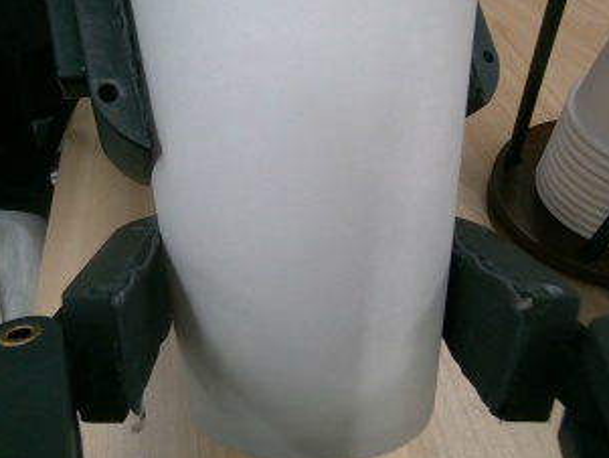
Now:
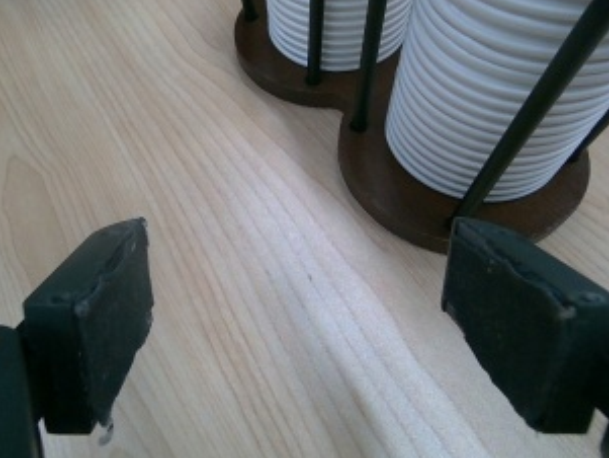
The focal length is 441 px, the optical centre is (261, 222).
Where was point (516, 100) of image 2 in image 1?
out of view
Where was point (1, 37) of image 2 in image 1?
hidden
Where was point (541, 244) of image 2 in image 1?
out of view
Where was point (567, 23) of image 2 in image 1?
out of view
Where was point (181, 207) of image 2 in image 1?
hidden
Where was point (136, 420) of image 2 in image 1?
out of view
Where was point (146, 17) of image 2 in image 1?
hidden
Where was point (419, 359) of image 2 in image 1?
out of view
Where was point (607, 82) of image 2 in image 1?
out of view
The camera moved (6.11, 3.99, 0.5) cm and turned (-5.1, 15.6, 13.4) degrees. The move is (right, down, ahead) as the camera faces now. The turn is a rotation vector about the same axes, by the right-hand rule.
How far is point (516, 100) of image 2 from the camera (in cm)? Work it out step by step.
Same point in image 1: out of view, so can't triangulate
Depth ≈ 13.6 cm
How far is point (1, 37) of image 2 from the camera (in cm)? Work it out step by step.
Same point in image 1: hidden, so can't triangulate
Depth ≈ 28.5 cm
